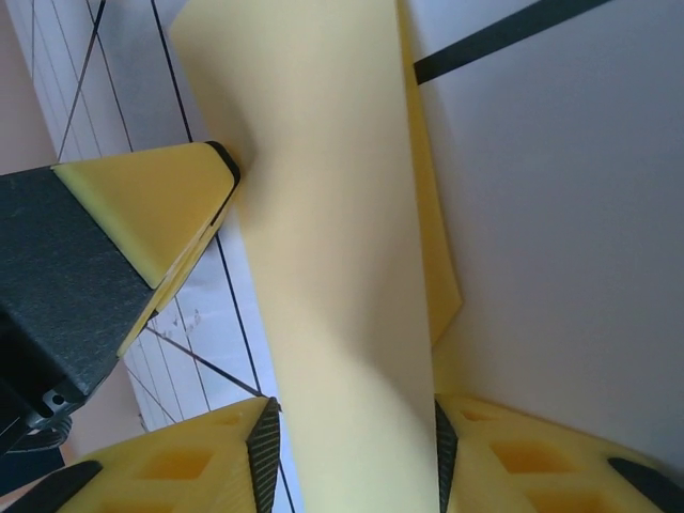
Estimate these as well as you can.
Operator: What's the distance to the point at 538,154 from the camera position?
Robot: 64 millimetres
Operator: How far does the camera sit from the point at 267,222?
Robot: 139 millimetres
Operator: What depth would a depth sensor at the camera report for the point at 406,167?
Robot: 85 millimetres
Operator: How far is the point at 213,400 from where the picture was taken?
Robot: 263 millimetres
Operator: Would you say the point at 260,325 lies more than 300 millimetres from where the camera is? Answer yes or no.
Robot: no
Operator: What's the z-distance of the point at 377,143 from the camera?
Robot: 89 millimetres
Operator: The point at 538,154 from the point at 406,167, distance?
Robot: 27 millimetres
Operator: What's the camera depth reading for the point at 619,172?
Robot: 56 millimetres
